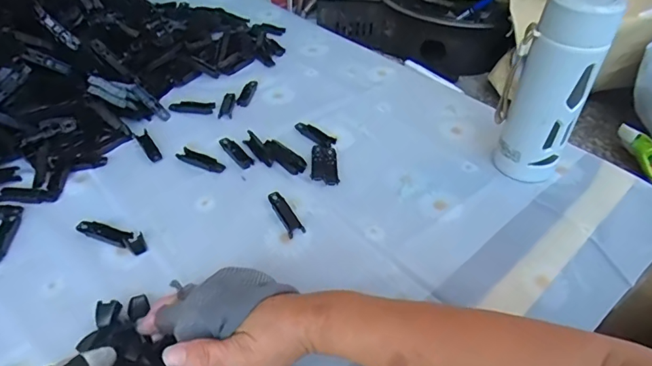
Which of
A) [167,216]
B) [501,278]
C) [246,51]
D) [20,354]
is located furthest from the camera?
[246,51]

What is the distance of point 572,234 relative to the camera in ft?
1.596

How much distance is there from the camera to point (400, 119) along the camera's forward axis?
63.8 centimetres

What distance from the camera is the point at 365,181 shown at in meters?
0.547

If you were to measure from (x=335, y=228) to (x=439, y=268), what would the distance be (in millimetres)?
113

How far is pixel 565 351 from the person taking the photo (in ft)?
1.009

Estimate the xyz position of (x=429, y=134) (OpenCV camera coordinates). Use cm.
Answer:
(13.8, -6.5, 61.8)

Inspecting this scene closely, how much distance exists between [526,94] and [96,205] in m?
0.481

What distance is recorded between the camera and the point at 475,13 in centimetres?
82.5

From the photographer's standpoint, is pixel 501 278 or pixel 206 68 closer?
pixel 501 278

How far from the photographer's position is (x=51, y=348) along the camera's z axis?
1.288 feet

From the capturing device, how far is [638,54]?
707mm

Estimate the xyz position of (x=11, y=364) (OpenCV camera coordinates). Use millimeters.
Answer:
(-259, 150, 384)

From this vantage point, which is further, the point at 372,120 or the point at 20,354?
the point at 372,120

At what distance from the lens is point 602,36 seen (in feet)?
1.369

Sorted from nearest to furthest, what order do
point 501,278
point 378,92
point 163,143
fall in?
point 501,278
point 163,143
point 378,92

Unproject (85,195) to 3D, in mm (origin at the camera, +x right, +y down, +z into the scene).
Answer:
(-269, 14, 521)

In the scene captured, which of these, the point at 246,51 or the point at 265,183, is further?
the point at 246,51

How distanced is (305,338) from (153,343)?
0.467ft

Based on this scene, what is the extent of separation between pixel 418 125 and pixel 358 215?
191 millimetres

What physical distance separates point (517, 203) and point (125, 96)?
502 millimetres

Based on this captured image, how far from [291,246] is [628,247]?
350 mm

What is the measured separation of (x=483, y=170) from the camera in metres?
0.552
